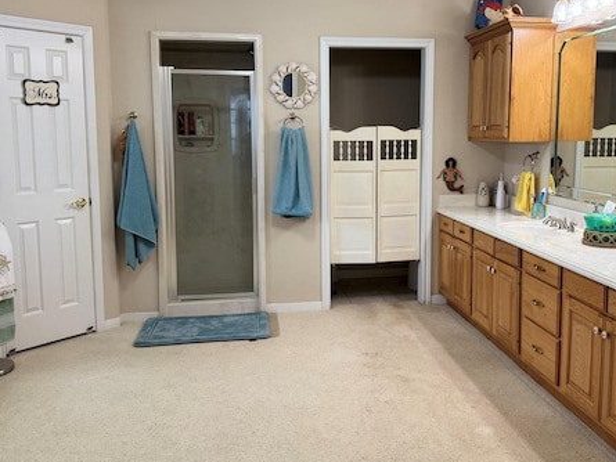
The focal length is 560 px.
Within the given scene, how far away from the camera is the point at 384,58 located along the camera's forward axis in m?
5.23

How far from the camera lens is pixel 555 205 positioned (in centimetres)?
373

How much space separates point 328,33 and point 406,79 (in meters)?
1.33

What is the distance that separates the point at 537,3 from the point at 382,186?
1.78 meters

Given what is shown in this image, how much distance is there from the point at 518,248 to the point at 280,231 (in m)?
1.94

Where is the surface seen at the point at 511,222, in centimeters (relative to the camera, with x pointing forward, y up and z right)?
(375, 6, 140)

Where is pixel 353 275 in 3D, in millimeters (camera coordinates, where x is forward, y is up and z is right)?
(5455, -433, 450)

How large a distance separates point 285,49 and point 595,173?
7.84 ft

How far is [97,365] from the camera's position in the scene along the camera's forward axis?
3.67m

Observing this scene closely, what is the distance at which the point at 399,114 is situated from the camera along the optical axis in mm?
5347

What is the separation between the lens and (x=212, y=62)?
474 cm

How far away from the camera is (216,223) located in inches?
180

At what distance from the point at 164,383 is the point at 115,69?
7.46ft

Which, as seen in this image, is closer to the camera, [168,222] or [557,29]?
[557,29]

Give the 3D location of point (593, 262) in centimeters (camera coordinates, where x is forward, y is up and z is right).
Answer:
(256, -15, 135)

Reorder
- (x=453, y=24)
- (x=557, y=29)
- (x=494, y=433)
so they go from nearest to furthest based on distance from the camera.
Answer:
(x=494, y=433) → (x=557, y=29) → (x=453, y=24)

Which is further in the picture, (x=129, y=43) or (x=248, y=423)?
(x=129, y=43)

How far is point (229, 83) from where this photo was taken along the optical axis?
433 cm

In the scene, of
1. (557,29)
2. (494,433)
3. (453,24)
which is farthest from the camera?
(453,24)

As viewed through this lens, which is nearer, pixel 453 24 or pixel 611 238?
pixel 611 238

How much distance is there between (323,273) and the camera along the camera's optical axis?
4548 millimetres

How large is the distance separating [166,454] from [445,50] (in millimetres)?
3439

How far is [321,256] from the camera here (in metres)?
4.52
